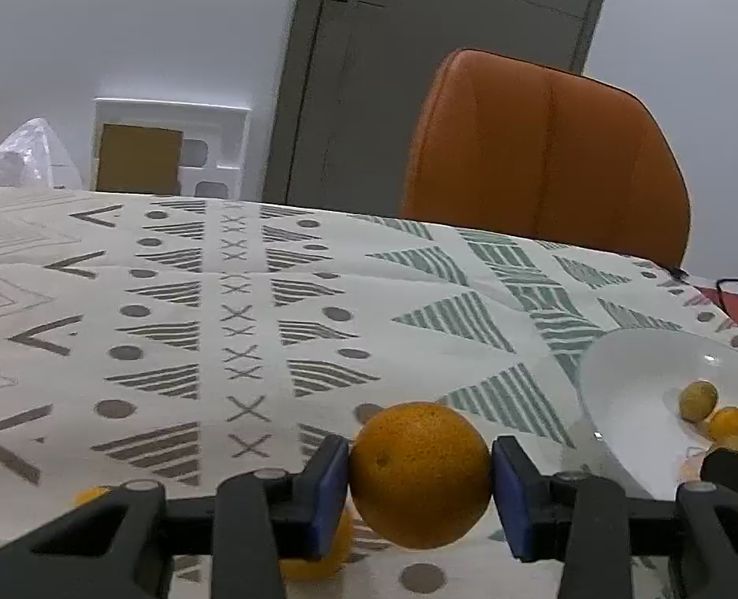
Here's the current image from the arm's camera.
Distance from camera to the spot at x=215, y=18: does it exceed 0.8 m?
yes
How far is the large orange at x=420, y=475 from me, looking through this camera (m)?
0.130 m
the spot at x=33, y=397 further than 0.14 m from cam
yes
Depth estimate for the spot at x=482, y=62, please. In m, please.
0.744 m
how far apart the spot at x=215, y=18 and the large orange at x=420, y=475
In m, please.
1.618 m
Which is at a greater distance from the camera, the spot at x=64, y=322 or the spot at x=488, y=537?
the spot at x=64, y=322
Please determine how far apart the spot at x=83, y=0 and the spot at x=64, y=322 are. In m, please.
1.498 m
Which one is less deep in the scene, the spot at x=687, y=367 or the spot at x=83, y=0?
the spot at x=687, y=367
